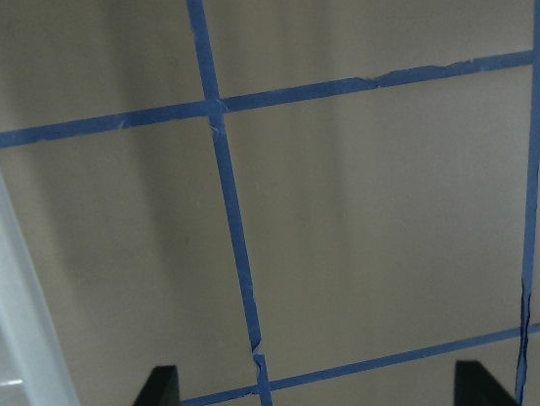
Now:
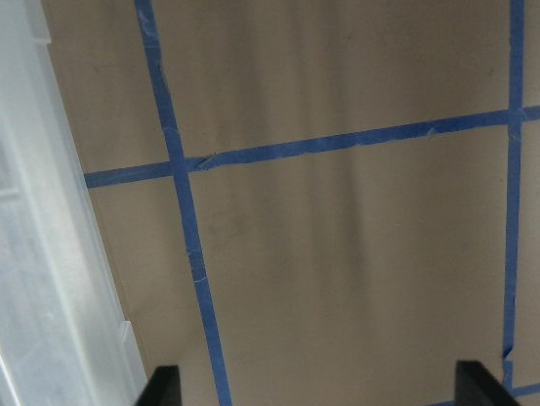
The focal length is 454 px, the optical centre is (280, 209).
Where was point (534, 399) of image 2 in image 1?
[296, 391]
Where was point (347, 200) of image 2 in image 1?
[44, 197]
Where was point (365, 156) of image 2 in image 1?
[54, 151]
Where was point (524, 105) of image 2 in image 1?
[222, 95]
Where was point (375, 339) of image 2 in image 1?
[109, 337]
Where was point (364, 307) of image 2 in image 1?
[89, 306]
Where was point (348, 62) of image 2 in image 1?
[11, 53]
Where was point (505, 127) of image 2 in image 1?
[205, 119]
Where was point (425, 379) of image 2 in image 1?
hidden
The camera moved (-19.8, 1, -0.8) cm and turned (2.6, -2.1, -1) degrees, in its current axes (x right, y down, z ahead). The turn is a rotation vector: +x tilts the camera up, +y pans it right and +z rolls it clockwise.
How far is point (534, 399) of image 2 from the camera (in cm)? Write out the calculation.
Match in image 1: (296, 391)
Lens distortion: small
Without the rotation = (296, 391) rotated by (-2.6, 2.1, 1) degrees = (310, 416)
Disparity in x = 310 - 534 = -224 px
Pixels from centre = 310 - 280 = 30 px
Depth = (focal length * move right - pixels from centre * move ahead) / disparity = (454 * (-19.8) - 30 * (-0.8)) / (-224) = (-8989.2 - (-24)) / (-224) = -8965.2 / (-224) = 40.0 cm
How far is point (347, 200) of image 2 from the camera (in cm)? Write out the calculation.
Match in image 1: (44, 197)
Lens distortion: small
Without the rotation = (44, 197) rotated by (-2.6, 2.1, 1) degrees = (65, 214)
Disparity in x = 65 - 347 = -282 px
Pixels from centre = 65 - 280 = -215 px
Depth = (focal length * move right - pixels from centre * move ahead) / disparity = (454 * (-19.8) - (-215) * (-0.8)) / (-282) = (-8989.2 - 172) / (-282) = -9161.2 / (-282) = 32.5 cm
